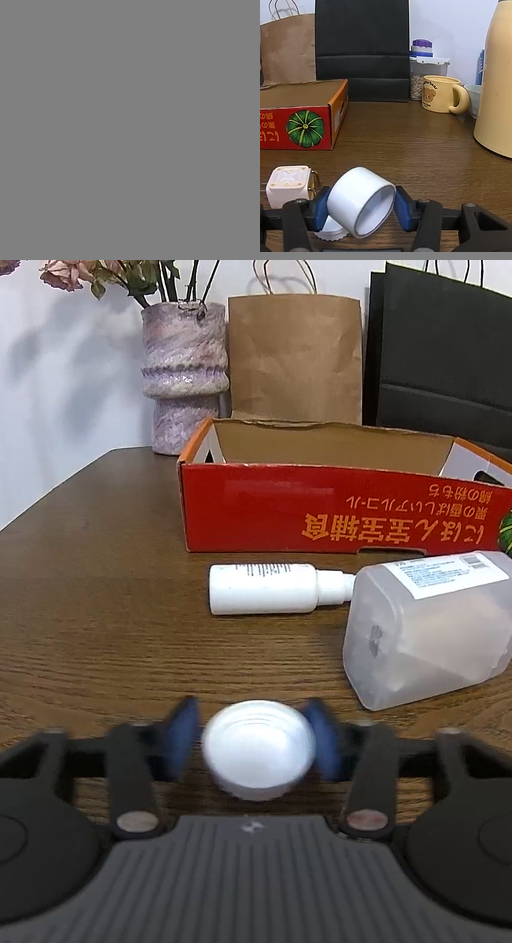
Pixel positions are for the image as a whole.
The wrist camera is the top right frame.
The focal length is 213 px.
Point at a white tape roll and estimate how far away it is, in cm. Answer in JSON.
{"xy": [362, 204], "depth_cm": 11.2}
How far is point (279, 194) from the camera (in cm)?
18.8
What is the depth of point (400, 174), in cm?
26.1
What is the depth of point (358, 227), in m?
0.130
